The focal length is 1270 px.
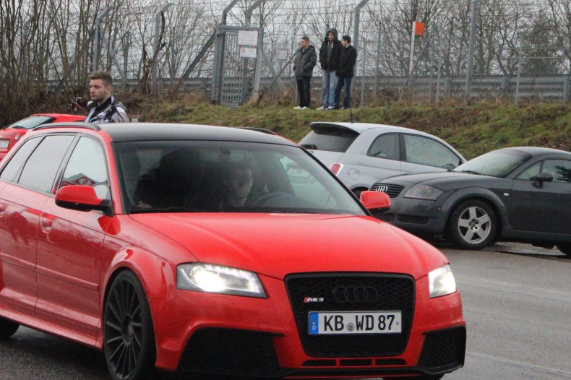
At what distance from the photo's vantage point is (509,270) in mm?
14458

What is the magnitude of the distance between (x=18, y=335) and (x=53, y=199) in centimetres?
131

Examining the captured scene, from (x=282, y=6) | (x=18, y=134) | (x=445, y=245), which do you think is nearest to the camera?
(x=445, y=245)

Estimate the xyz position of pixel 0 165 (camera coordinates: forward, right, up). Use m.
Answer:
(9.03, -2.02, 0.18)

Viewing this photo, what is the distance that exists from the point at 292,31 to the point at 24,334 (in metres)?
27.8

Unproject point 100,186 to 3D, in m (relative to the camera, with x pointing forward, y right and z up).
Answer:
(7.34, -1.06, 0.02)

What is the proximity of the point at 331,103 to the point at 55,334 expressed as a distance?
82.6 ft

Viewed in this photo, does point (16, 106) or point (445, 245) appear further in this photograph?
point (16, 106)

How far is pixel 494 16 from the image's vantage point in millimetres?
29820

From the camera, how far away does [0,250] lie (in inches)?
322

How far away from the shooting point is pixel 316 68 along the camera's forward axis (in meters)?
40.9

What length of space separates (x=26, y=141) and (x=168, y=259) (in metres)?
2.90

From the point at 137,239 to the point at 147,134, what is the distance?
1.20 meters

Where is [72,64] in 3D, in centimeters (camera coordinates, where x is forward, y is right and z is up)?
(4099, -684, 403)

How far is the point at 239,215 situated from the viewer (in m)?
6.97

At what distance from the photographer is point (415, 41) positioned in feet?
106

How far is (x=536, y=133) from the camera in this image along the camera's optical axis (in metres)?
27.0

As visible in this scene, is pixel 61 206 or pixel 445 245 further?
pixel 445 245

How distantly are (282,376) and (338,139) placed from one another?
43.2ft

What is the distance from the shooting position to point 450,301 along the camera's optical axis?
6.61 m

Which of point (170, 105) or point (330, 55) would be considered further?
point (170, 105)

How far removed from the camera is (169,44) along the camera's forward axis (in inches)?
1567

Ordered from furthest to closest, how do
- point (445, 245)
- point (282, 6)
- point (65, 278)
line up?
point (282, 6) → point (445, 245) → point (65, 278)
